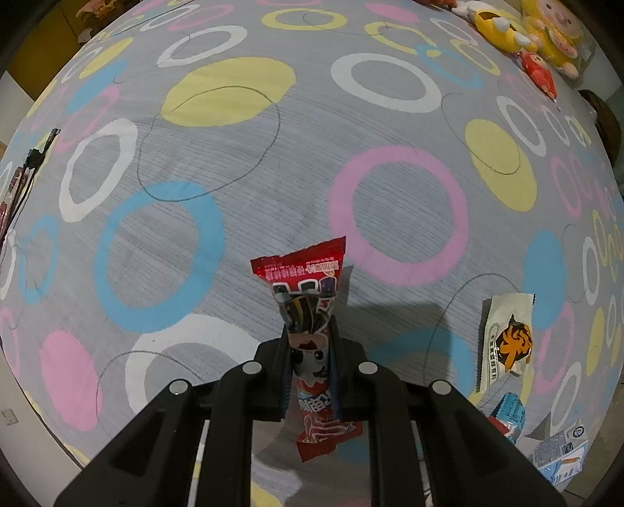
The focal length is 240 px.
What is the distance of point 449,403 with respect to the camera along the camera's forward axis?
0.056 metres

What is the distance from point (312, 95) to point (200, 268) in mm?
149

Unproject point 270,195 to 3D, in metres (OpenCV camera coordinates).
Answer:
(-0.023, -0.039, 0.137)

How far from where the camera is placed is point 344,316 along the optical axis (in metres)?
0.128

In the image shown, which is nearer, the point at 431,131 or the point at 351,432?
the point at 351,432

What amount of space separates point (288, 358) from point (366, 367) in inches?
1.18

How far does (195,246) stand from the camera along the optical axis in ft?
0.424

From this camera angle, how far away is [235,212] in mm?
134

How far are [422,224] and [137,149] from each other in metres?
0.218

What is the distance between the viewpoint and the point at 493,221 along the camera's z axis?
14.6 centimetres

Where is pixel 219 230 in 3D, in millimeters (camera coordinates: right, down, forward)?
(-52, -18, 132)

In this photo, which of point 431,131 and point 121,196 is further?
point 431,131

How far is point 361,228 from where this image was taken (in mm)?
137

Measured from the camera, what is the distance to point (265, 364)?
82 mm

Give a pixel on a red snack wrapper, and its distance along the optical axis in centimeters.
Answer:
(307,296), 9.1 centimeters

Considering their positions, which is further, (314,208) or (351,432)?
(314,208)

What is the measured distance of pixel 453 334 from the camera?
0.131m

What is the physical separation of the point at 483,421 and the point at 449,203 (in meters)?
0.141

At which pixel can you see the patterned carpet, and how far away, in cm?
(233, 155), 14.0 cm
